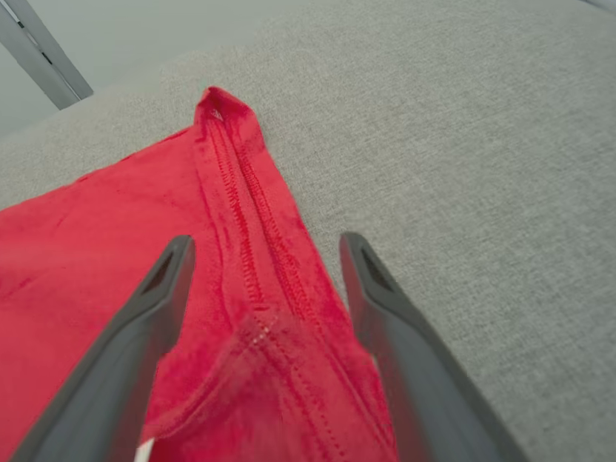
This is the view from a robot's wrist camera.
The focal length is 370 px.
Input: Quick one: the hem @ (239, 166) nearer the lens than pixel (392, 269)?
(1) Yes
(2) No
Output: 2
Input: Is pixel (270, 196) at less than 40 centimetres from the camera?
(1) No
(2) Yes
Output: 2
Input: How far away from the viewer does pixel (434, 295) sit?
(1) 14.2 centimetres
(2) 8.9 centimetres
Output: 1
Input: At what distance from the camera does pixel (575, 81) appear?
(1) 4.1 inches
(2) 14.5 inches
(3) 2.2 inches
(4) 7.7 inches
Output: 4
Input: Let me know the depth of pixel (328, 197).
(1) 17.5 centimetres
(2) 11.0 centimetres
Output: 1
